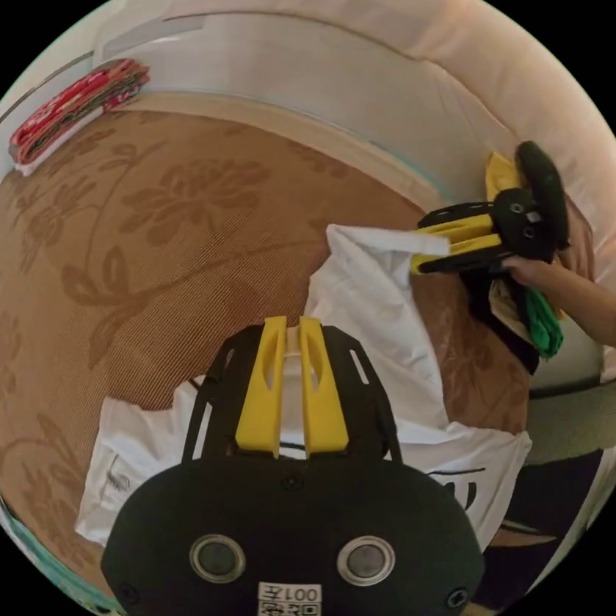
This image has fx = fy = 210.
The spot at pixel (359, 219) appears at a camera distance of 292 millimetres.
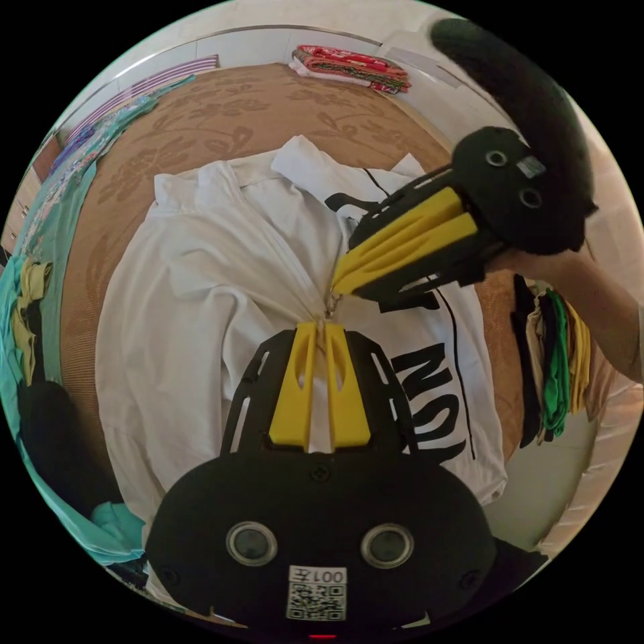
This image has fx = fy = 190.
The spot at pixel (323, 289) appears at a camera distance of 185 millimetres.
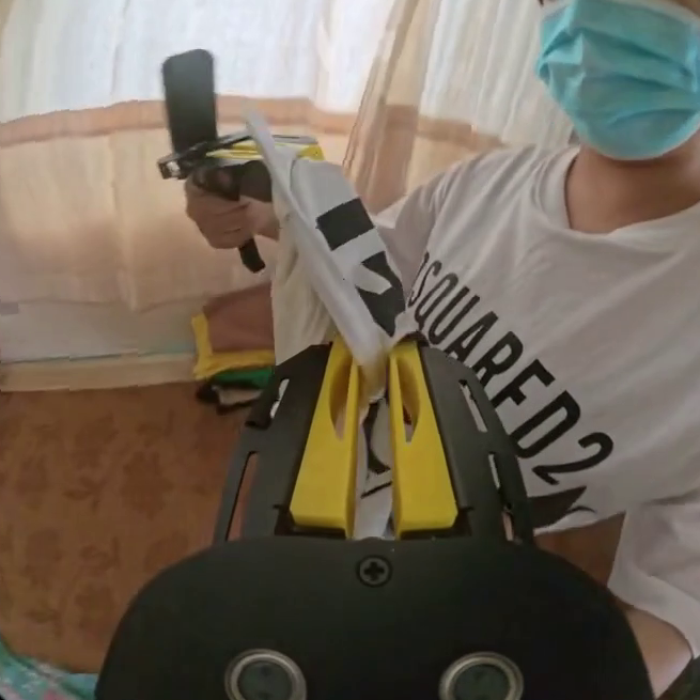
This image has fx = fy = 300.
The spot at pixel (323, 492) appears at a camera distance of 69 millimetres.
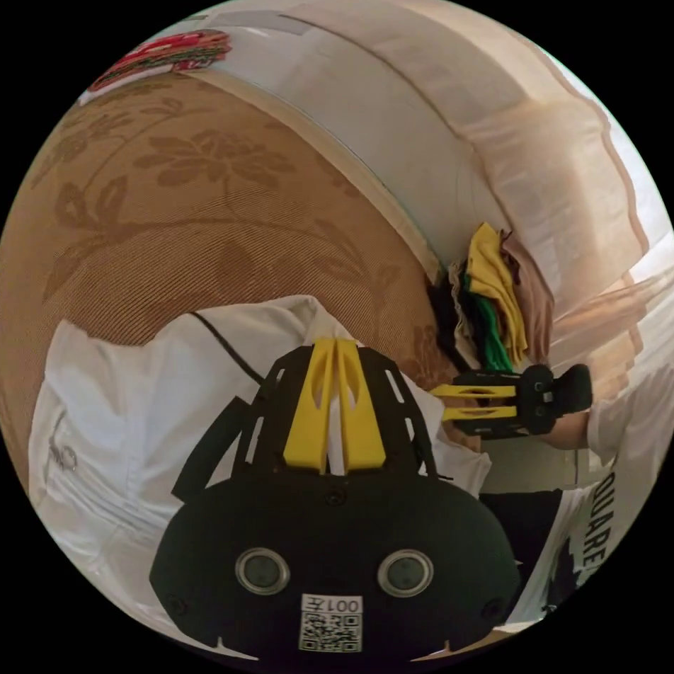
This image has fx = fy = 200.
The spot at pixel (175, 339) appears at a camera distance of 116 millimetres.
